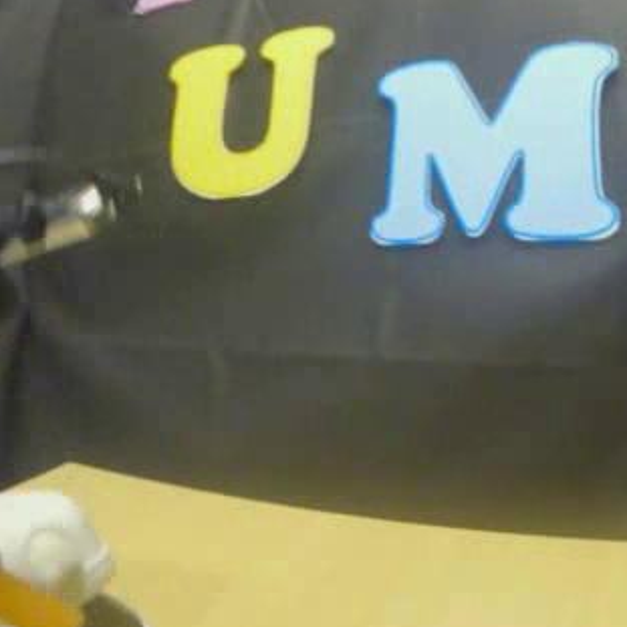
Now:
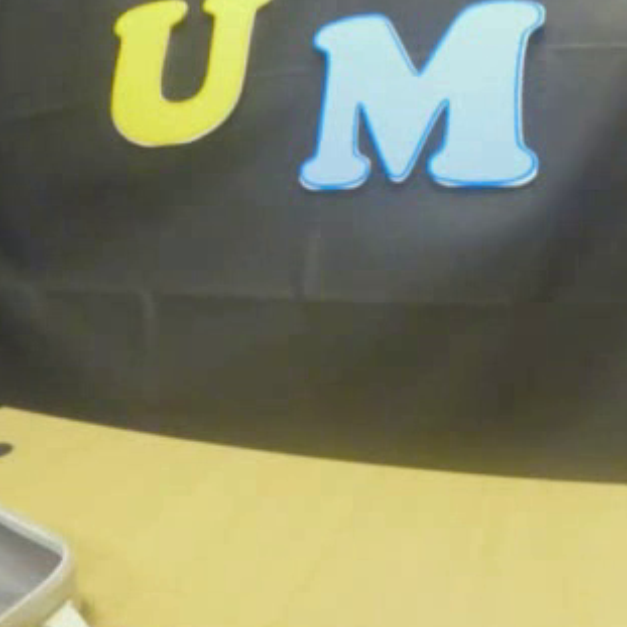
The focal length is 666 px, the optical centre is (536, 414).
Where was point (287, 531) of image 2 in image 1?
[374, 602]
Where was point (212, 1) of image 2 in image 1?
[270, 46]
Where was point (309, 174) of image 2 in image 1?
[381, 228]
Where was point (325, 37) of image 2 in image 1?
[390, 84]
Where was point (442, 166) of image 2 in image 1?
[520, 219]
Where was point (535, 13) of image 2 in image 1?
[607, 56]
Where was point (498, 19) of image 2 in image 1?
[570, 63]
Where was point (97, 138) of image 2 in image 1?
[159, 189]
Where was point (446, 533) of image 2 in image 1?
[542, 603]
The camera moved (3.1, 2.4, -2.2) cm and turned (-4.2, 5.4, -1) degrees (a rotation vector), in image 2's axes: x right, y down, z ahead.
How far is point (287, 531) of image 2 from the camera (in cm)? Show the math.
In image 1: (374, 602)
Lens distortion: too large to triangulate
Estimated depth ~ 58.2 cm
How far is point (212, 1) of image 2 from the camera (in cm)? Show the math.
In image 1: (270, 46)
Lens distortion: too large to triangulate
Estimated depth ~ 68.0 cm
